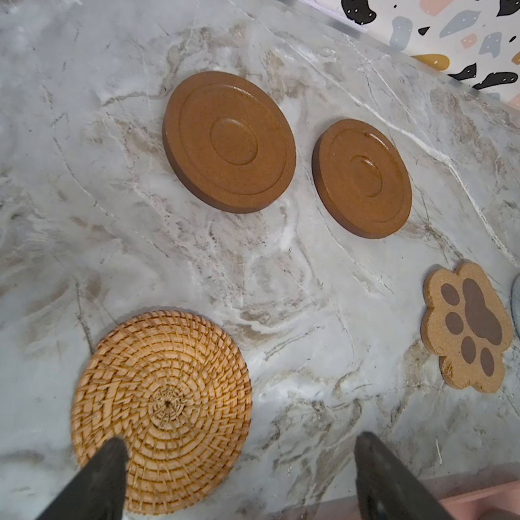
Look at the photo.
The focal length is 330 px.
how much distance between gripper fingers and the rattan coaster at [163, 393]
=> 4.4 inches
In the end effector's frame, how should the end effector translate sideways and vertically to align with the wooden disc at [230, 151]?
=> left: 0.3 inches / up: 1.9 inches
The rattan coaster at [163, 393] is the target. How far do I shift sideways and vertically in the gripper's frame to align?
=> left: 1.8 inches / down: 2.5 inches
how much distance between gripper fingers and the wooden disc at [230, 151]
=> 8.1 inches
